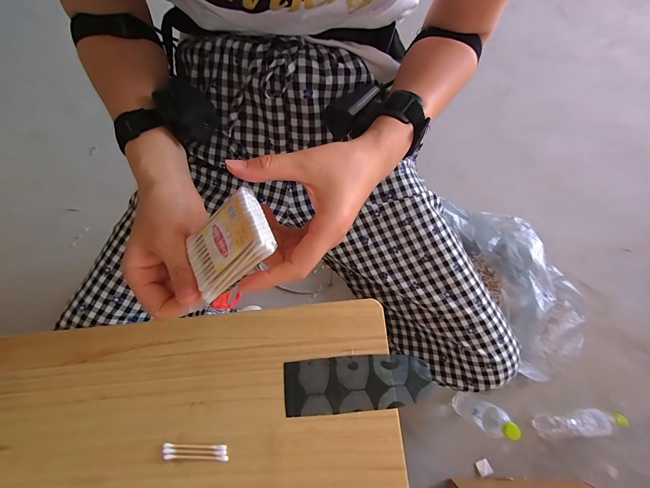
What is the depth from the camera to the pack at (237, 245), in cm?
21.0
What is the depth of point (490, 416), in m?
0.665
